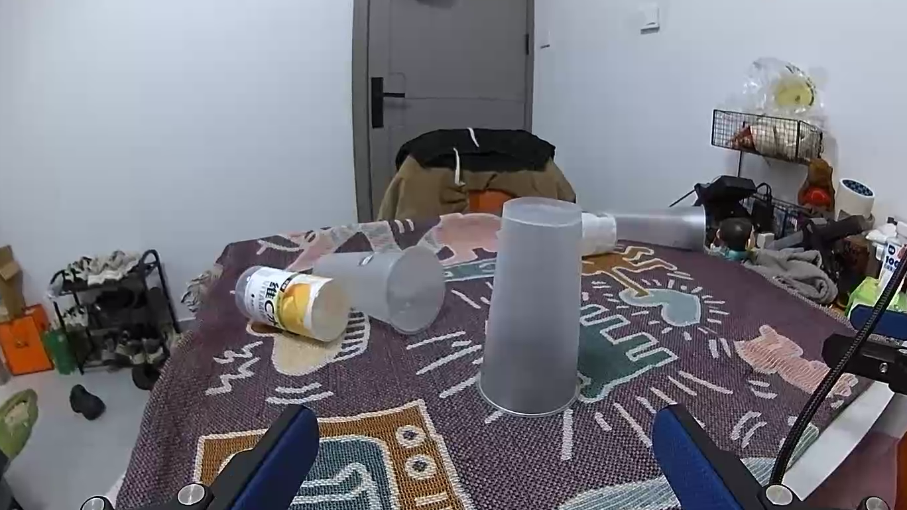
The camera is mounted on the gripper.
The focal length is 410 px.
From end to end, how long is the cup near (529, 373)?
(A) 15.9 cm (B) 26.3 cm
(A)
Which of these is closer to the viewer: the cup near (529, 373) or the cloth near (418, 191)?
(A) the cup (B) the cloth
(A)
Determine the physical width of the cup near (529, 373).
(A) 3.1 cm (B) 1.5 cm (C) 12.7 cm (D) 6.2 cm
(D)
